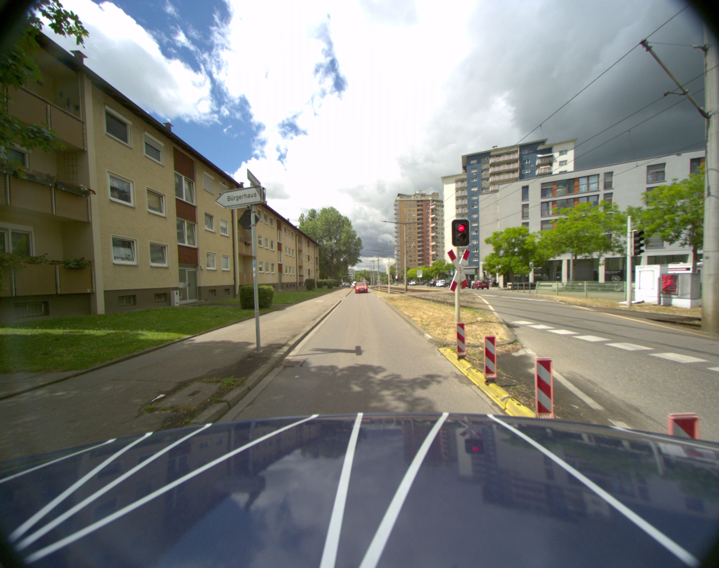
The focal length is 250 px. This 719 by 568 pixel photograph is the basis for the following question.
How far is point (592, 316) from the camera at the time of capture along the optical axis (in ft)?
33.0

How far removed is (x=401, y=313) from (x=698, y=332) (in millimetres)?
9132

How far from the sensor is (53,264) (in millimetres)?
9526

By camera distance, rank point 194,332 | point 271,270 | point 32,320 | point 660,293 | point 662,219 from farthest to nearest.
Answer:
point 271,270
point 662,219
point 660,293
point 32,320
point 194,332

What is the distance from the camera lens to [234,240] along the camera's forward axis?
21.0 meters

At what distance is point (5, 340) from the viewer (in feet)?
19.6

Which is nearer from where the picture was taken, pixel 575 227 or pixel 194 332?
pixel 194 332

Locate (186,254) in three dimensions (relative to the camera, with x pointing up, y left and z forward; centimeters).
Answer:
(202, 1075, 1556)

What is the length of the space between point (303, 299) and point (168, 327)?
40.3 feet

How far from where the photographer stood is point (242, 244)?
72.7ft

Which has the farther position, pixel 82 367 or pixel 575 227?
pixel 575 227

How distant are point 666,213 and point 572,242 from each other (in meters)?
8.36

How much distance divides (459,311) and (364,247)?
61.5 meters

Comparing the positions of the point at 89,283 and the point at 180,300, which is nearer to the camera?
the point at 89,283

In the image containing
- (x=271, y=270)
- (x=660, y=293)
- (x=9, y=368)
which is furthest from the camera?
(x=271, y=270)

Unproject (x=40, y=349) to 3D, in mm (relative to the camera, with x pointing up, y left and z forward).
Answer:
(-1373, 7049, 5555)

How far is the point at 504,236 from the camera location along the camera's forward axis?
30.4 meters

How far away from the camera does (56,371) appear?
14.8 feet

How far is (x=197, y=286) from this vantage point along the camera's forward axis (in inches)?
654

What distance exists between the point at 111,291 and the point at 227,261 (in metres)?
9.80

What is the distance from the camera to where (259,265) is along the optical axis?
2598cm

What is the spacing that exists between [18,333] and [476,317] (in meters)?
14.0

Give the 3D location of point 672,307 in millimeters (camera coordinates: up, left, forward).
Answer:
(-899, -13783, 11164)
